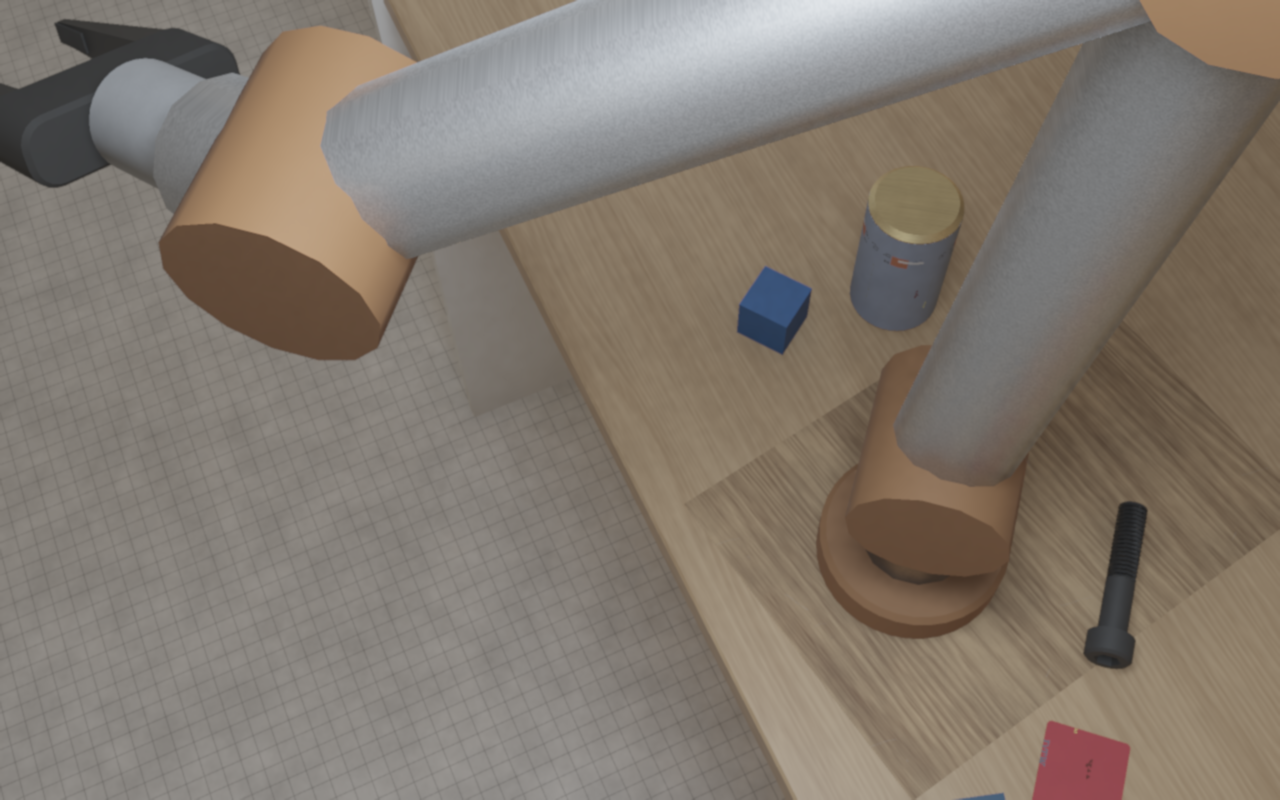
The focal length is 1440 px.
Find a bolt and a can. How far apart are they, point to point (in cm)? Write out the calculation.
Bolt: pixel (1118, 592), depth ~ 94.9 cm
Can: pixel (905, 247), depth ~ 97.9 cm
Difference in the image plane ~ 26.8 cm
Depth difference = 97.9 - 94.9 = 3.0 cm
Straight-line distance = sqrt(difference in the image plane**2 + depth difference**2) = sqrt(26.8**2 + 3.0**2) = 27.0 cm
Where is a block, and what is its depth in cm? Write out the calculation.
Location: (773, 310)
Edge pixels: (757, 342), (789, 278)
Size in pixels = sqrt((789 - 757)**2 + (342 - 278)**2) = 72 px
Actual size ~ 5.3 cm
Distance from the camera = focal length * actual size / size in pixels = 1440 * 5.3 / 72 = 106.0 cm
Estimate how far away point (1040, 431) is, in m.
0.77
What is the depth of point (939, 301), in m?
1.09
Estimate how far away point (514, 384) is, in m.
1.94
